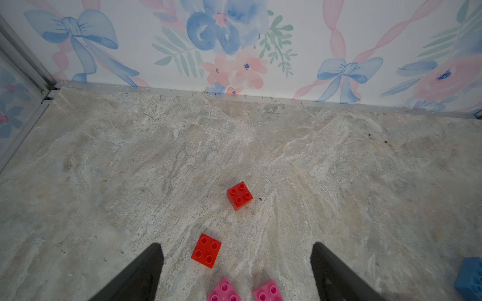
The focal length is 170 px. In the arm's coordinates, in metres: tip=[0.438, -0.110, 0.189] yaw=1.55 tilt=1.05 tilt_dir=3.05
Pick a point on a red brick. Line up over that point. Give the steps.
Red brick: pixel (205, 250)
Spot straight below the gripper: (223, 262)
Offset right in the image ≈ -0.025 m
Offset up in the image ≈ 0.012 m
Image right, in the arm's axes = (cos(yaw), sin(yaw)) = (cos(1.55), sin(1.55)) = (0.021, 1.000)
Image up, in the arm's axes = (-sin(yaw), cos(yaw)) = (-1.000, 0.021)
Move = offset right × image right + offset up × image up = -0.025 × (0.021, 1.000) + 0.012 × (-1.000, 0.021) = (-0.013, -0.025) m
Goal = tip + move = (0.438, -0.110) + (-0.013, -0.025) = (0.425, -0.135) m
Distance to move = √((-0.013)² + (-0.025)²) = 0.028 m
Already lined up (within 0.02 m)? 0.028 ≥ 0.02, so no
